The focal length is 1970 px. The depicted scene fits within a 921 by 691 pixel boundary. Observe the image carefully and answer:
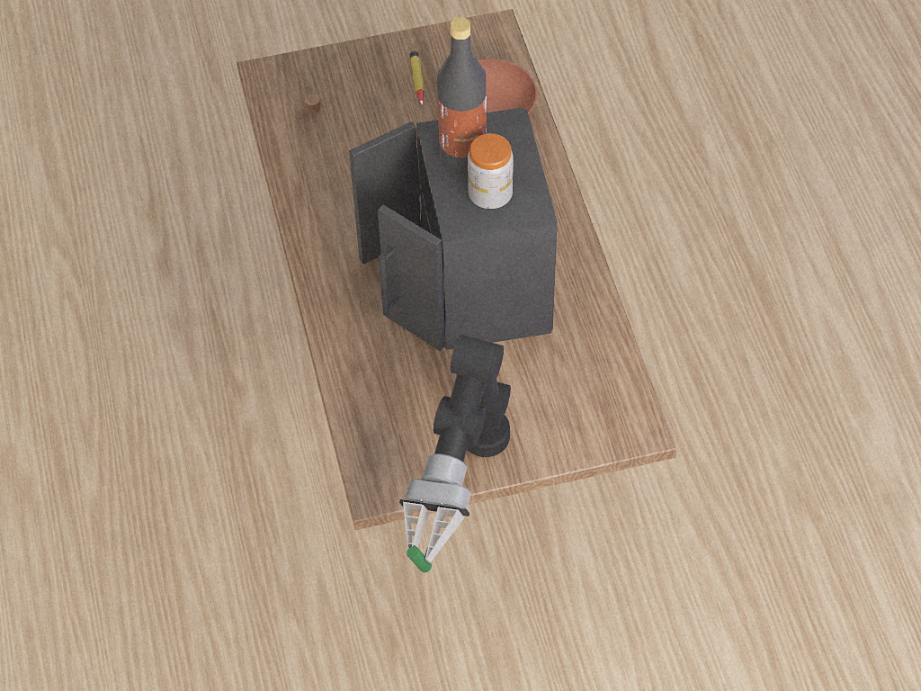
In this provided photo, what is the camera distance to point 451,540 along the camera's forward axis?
12.986 feet

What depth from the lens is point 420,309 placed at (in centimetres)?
325.9

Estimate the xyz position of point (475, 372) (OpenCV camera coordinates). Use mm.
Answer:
(22, 41, 2950)

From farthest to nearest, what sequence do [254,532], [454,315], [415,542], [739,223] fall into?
[739,223], [254,532], [454,315], [415,542]

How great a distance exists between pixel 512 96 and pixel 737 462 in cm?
94.3

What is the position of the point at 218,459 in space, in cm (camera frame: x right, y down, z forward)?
(-50.2, 23.6, 407.6)

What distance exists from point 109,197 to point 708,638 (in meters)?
1.701

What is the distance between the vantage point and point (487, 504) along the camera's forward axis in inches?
157.66

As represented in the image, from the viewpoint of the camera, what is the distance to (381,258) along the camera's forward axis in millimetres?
3154

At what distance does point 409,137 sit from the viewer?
10.604ft

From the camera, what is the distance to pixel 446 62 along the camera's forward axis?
2999mm

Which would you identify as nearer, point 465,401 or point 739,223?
point 465,401

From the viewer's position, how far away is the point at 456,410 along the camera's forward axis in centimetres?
299.7

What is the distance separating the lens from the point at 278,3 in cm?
482.4

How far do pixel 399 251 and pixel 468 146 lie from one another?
206 millimetres

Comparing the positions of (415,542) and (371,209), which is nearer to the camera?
(415,542)

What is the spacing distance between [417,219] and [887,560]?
4.052 ft
